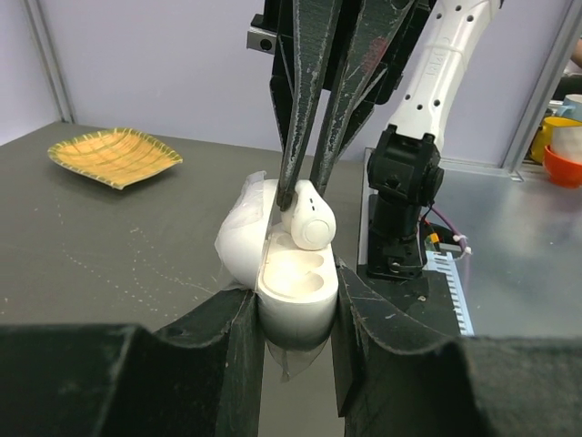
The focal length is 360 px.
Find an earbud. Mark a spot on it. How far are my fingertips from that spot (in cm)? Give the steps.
Where the fingertips would meet: pixel (297, 265), depth ≈ 14.9 cm
Earbud: pixel (310, 218), depth ≈ 12.1 cm
Ahead = object depth − fingertip depth = 12.1 − 14.9 = -2.8 cm
Right of the fingertips ≈ 0.4 cm
Down from the fingertips ≈ -1.9 cm
Distance = √(ahead² + right² + down²) = √((-2.8)² + 0.4² + (-1.9)²) = 3.4 cm
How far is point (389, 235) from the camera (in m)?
0.49
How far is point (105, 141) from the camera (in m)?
0.69
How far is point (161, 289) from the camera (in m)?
0.41
